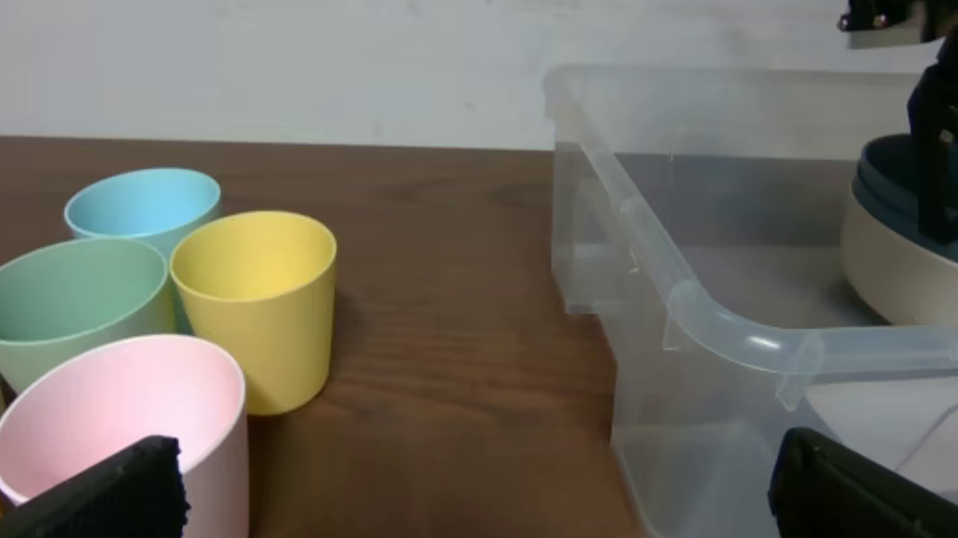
The container seen at (704, 156) lies roughly 36.7 cm from the fingertips.
I need to move sideways to line up with the light blue cup seen at (151, 206), and the move is 18.4 cm left.
Looking down the gripper's axis, the fingertips are behind the yellow cup seen at (253, 263) by 22.3 cm.
